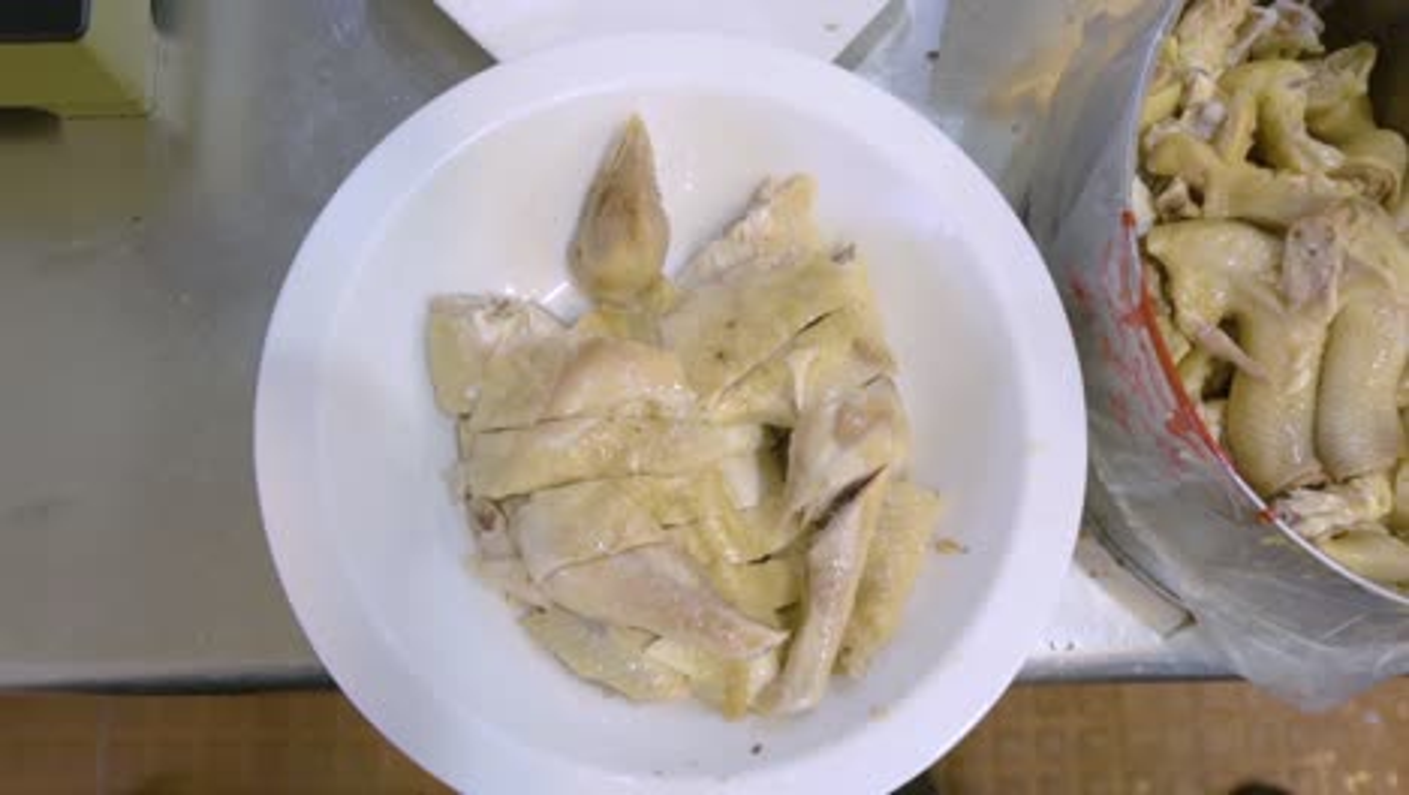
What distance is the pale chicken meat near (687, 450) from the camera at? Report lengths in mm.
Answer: approximately 631 mm
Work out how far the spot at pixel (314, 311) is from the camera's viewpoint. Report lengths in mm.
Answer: approximately 624 mm
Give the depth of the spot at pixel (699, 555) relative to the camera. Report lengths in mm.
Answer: approximately 633 mm
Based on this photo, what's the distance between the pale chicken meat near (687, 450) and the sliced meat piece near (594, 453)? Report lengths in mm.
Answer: approximately 31 mm
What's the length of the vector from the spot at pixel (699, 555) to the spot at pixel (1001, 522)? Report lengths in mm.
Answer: approximately 101 mm
